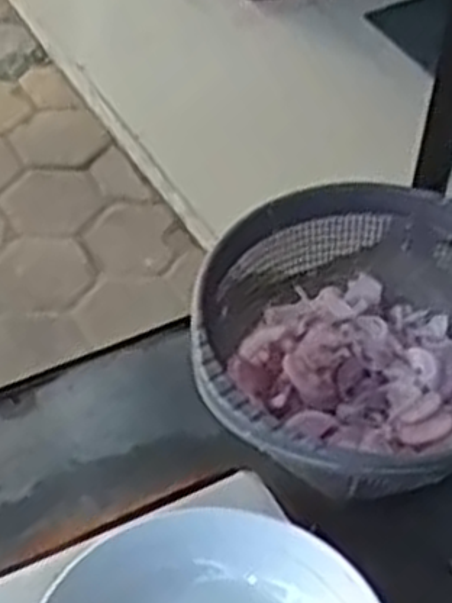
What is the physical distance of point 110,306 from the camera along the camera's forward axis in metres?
2.155

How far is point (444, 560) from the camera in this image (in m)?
0.752

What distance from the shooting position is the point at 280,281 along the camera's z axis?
2.900ft

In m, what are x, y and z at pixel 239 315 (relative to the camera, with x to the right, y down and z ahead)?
(0.011, 0.011, 0.850)

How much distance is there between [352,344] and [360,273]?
73mm

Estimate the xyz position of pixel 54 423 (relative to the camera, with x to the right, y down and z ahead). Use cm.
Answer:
(-12.8, 9.2, 83.1)

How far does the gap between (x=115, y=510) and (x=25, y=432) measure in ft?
0.296

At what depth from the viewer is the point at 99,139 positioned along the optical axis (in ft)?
8.438

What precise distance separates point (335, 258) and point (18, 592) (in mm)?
350

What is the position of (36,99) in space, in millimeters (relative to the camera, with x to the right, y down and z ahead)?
(-441, -466, 2694)

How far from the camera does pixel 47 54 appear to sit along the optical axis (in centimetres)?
280.4

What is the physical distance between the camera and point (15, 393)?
85.7cm

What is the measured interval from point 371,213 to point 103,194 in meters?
1.659

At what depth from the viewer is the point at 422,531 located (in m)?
0.764

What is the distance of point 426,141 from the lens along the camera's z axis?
3.066ft

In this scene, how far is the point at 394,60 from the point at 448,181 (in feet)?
6.532

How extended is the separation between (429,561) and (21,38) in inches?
93.40

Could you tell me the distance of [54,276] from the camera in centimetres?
222.1
